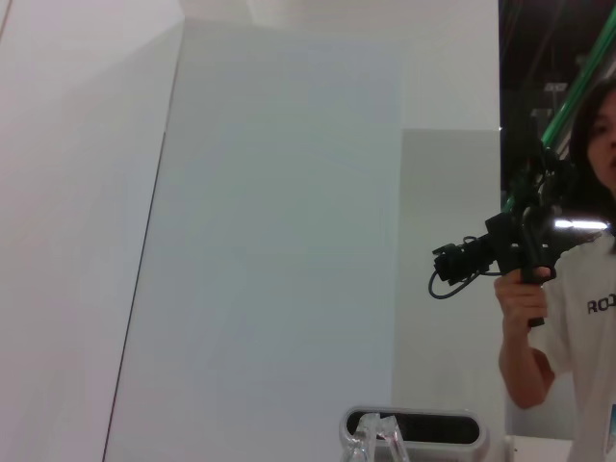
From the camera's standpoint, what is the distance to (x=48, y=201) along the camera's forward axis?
0.661m

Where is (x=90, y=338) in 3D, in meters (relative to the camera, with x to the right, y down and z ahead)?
(-0.275, 0.136, 0.770)

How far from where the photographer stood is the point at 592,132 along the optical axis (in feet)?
3.587

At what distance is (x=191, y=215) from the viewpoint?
93.7 centimetres

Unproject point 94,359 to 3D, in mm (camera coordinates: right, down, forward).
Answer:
(-273, 166, 780)

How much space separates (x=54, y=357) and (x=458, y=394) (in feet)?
4.703

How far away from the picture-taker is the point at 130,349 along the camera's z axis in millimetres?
860

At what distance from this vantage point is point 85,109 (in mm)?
732

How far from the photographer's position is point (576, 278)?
1092 mm

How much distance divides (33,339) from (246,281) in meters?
0.328

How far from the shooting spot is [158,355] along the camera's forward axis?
0.856 meters

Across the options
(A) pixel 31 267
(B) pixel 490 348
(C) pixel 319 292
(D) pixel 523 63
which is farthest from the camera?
(D) pixel 523 63

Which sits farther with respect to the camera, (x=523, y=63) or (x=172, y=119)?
(x=523, y=63)

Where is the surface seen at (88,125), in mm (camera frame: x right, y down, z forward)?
(-267, -136, 739)

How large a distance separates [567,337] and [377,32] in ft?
5.012

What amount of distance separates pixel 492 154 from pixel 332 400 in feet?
4.909

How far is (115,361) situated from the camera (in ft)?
2.760

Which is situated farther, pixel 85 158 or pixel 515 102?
pixel 515 102

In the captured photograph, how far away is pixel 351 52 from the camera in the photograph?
103.7cm

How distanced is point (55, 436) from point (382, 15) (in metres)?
2.001

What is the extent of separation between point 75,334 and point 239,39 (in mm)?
596

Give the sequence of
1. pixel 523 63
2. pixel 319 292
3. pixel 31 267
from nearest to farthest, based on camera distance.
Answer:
pixel 31 267, pixel 319 292, pixel 523 63

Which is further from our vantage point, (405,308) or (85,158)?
(405,308)
